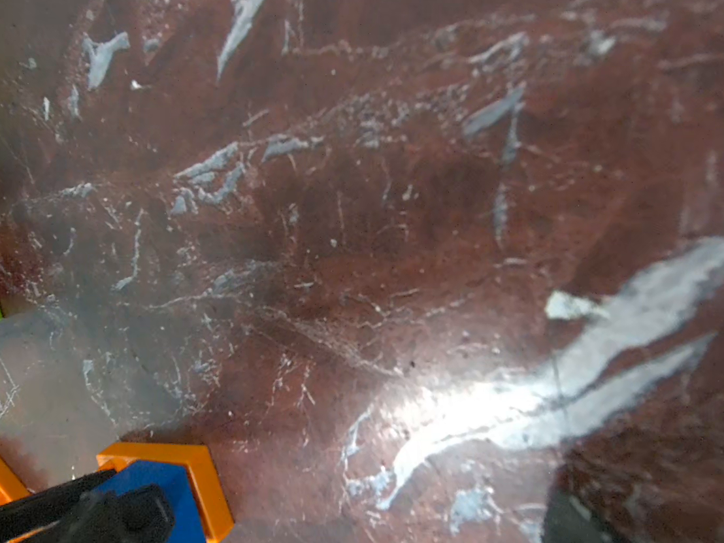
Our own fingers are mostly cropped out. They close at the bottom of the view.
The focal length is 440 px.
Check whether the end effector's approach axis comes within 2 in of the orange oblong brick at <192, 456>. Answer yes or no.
no
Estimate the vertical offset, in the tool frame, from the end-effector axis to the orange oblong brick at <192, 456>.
down: 1.7 in
